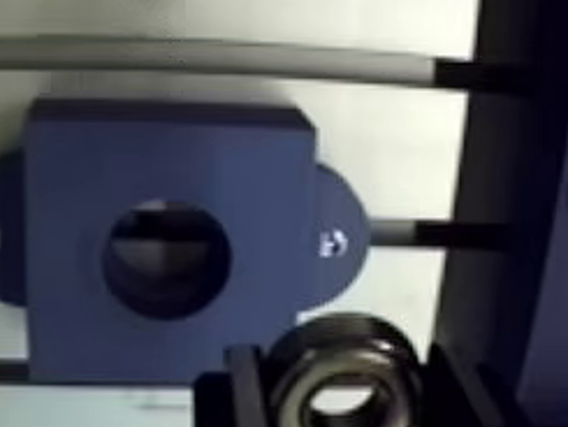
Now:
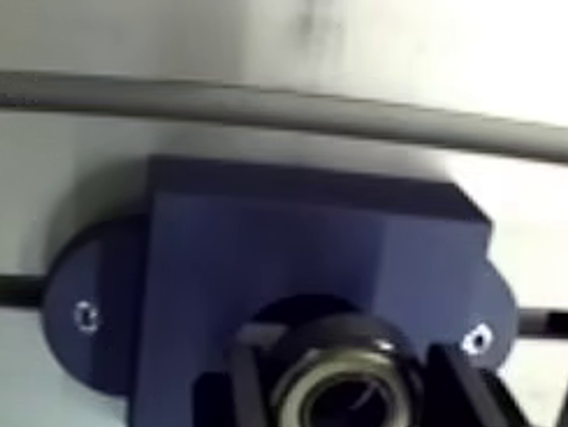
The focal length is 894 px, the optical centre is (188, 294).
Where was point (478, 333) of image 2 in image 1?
[335, 240]
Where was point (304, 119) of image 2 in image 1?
[162, 62]
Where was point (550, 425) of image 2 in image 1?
[426, 330]
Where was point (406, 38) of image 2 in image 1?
out of view
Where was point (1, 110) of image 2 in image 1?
out of view
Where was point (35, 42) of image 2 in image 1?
out of view
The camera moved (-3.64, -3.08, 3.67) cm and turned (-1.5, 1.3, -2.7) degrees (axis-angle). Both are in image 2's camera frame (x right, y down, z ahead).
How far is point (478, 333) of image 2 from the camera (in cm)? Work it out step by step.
In image 1: (335, 240)
Lens distortion: too large to triangulate
Depth ≈ 21.2 cm
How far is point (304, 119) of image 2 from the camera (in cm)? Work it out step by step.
In image 1: (162, 62)
Lens distortion: too large to triangulate
Depth ≈ 20.4 cm
